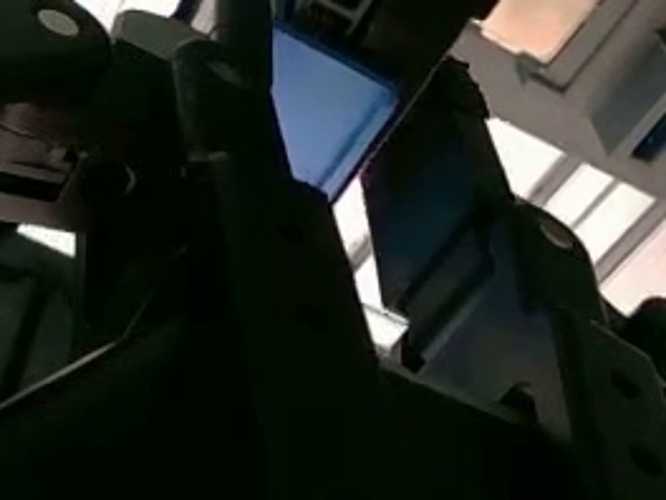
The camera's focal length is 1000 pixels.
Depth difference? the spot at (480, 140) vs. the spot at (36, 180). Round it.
0.04 metres
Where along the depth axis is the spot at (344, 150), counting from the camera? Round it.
0.14 metres
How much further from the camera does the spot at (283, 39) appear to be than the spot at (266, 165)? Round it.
0.03 metres
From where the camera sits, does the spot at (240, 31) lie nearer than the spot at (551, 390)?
No
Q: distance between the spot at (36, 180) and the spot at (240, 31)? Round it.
0.04 metres
